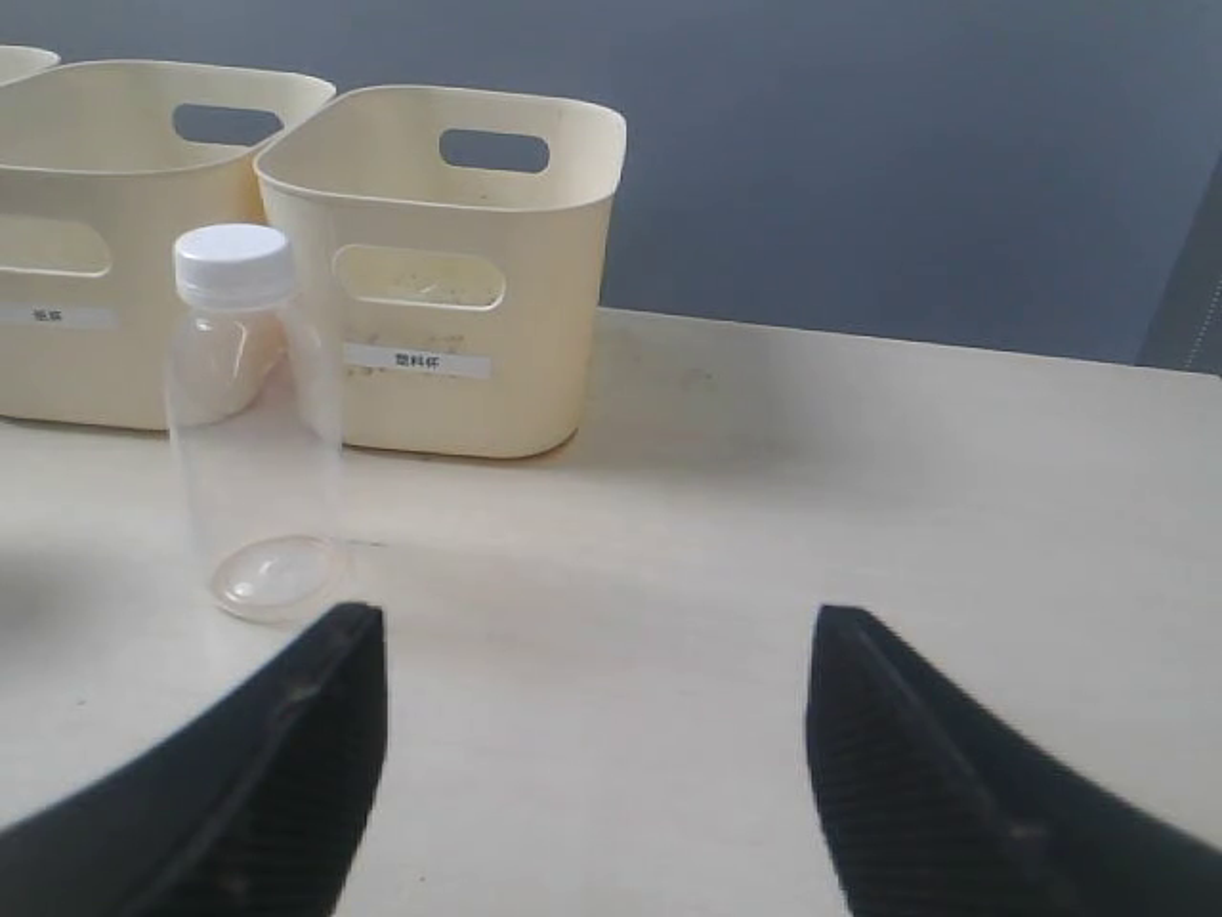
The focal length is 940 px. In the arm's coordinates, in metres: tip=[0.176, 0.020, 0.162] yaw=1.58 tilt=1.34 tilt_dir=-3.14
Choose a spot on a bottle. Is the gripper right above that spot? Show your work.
Bottle: at (247, 421)
Spot straight below the gripper: below the picture
Gap right in the picture ≈ -0.122 m
Gap up in the picture ≈ 0.200 m
Picture right, in the arm's axes = (cos(yaw), sin(yaw)) = (cos(1.58), sin(1.58)) = (-0.009, 1.000)
Picture up, in the arm's axes = (-sin(yaw), cos(yaw)) = (-1.000, -0.009)
Move = gap right · picture right + gap up · picture up = -0.122 · (-0.009, 1.000) + 0.200 · (-1.000, -0.009) = (-0.199, -0.124) m
New position = tip + move = (0.176, 0.020) + (-0.199, -0.124) = (-0.023, -0.104) m
Length of the move = √((-0.199)² + (-0.124)²) = 0.234 m
Lined up (within 0.02 m)? 0.234 ≥ 0.02, so no
